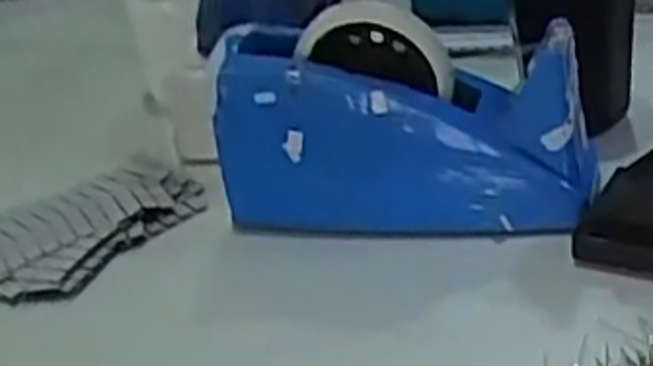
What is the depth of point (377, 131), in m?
0.598
